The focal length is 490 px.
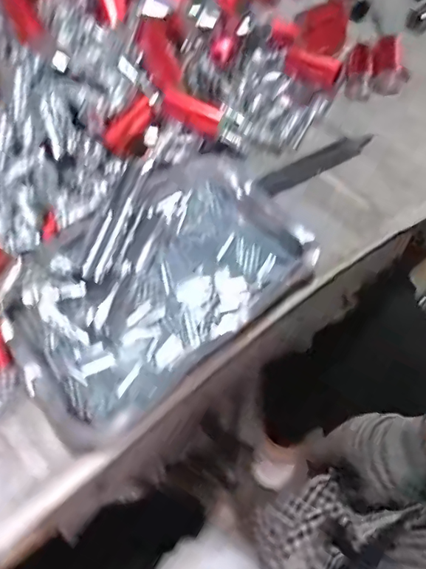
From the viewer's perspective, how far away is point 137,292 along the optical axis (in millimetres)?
430

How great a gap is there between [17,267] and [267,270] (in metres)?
0.218

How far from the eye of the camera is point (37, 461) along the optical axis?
1.221 ft

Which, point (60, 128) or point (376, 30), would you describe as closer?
point (60, 128)

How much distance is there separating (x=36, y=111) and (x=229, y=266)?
225 millimetres

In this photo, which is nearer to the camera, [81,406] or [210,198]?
[81,406]

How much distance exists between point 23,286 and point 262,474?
64.9 centimetres

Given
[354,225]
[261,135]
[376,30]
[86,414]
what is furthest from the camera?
[376,30]

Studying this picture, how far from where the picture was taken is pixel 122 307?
0.421m

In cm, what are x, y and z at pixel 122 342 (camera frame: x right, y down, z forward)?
(-7.5, 4.8, 40.5)

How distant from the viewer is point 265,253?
45.1 centimetres

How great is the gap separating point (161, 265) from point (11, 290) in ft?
0.423

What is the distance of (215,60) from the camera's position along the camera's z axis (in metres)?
0.543

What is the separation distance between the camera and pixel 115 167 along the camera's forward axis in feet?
1.565

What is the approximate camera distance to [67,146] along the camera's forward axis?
45.6cm

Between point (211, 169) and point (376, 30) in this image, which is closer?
point (211, 169)

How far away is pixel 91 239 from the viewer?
0.443 meters

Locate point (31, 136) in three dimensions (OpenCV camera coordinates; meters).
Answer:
(-0.164, -0.134, 0.439)

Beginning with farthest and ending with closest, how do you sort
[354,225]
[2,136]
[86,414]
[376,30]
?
[376,30] > [354,225] > [2,136] > [86,414]

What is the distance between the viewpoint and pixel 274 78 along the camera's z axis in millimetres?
561

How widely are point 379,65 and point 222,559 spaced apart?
544 millimetres

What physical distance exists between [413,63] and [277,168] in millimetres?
213

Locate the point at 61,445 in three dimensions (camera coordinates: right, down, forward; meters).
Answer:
(-0.116, 0.123, 0.376)
